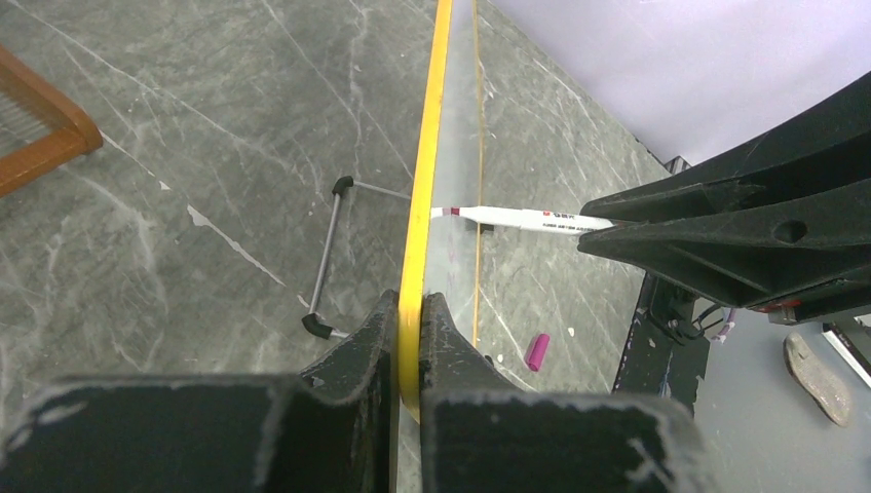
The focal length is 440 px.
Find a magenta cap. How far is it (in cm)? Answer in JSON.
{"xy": [536, 351], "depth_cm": 45.1}
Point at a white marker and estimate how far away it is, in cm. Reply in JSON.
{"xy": [545, 221], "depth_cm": 20.6}
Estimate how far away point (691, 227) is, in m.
0.177
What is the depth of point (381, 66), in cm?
53.0
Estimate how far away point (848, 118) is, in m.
0.149
